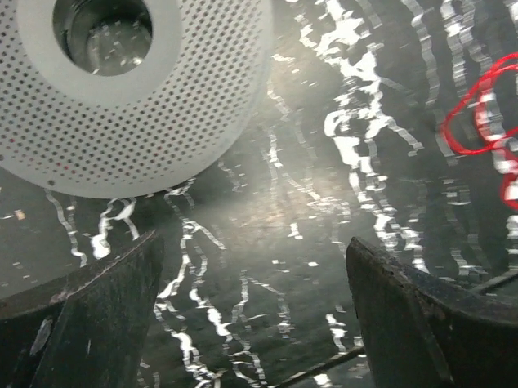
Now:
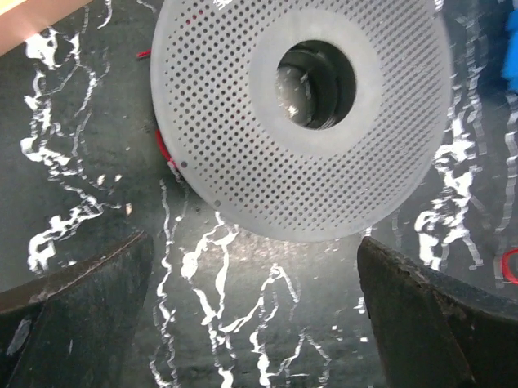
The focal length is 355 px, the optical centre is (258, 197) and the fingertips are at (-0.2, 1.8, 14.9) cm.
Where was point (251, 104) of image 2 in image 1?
[39, 74]
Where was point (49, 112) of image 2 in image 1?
out of view
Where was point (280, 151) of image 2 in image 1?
[92, 109]
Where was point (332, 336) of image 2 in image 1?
[277, 270]
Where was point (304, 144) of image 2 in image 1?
[114, 94]
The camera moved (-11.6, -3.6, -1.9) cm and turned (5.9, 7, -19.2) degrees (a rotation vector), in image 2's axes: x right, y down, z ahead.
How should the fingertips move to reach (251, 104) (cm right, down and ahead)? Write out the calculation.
Match in image 1: (39, 74)
Lens distortion: small
Without the rotation = (39, 74) rotated by (-5.9, -7, 19.2) degrees = (36, 31)
Parallax in x = 36 - 251 = -215 px
Pixels from centre = 36 - 258 = -222 px
Depth = (focal length × move right - pixels from centre × move ahead) / parallax = (355 × (-11.6) - (-222) × (-1.9)) / (-215) = (-4118 - 421.8) / (-215) = -4539.8 / (-215) = 21.1 cm
Right of the camera = (x - centre x) × depth / focal length = (251 - 258) × 21.1 / 355 = -0.4 cm
Down from the camera = (y - centre y) × depth / focal length = (104 - 197) × 21.1 / 355 = -5.5 cm
Offset = (right, down, depth) - fingertips = (-0.4, -5.5, 21.1) - (-0.2, 1.8, 14.9) = (-0.2, -7.3, 6.2) cm
Is that point where the fingertips would close? no
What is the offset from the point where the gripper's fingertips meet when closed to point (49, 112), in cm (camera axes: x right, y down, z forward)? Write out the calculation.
Match in image 1: out of view, so can't triangulate
Estimated depth ≈ 24.2 cm
Right of the camera ≈ -14.4 cm
Down from the camera ≈ -5.9 cm
Offset = (right, down, depth) - fingertips = (-14.4, -5.9, 24.2) - (-0.2, 1.8, 14.9) = (-14.2, -7.7, 9.3) cm
Is that point where the fingertips would close? no
